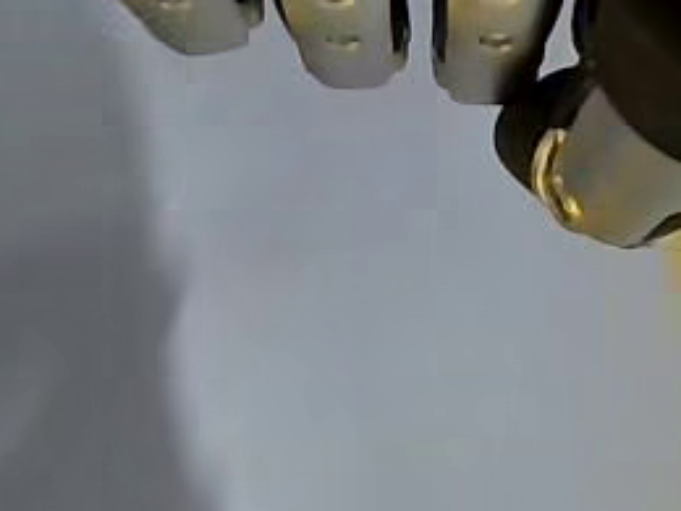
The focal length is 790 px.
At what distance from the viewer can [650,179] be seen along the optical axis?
0.296 ft

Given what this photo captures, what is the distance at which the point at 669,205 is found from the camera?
95 mm

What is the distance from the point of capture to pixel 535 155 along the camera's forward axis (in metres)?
0.12

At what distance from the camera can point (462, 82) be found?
0.382ft

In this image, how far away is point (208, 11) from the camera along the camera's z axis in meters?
0.13
